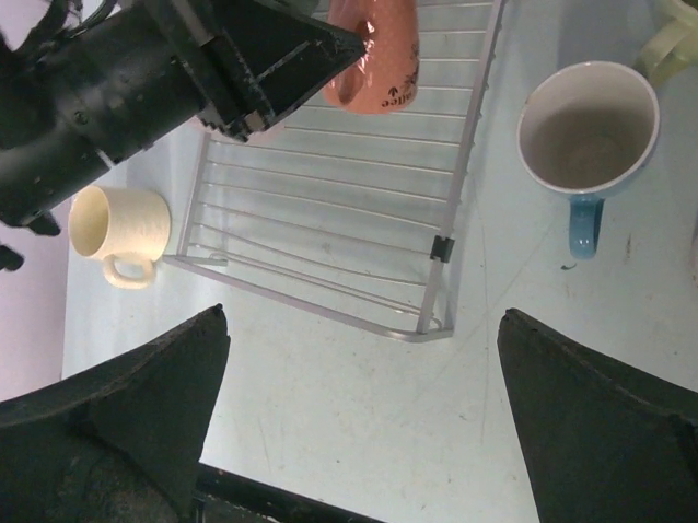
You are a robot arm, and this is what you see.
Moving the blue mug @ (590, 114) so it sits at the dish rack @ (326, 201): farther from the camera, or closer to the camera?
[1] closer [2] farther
2
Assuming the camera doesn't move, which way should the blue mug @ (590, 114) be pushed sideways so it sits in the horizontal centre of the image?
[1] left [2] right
1
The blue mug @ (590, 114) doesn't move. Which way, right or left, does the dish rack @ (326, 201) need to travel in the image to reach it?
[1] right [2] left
1
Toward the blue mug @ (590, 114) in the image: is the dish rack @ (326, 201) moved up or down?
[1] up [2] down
1
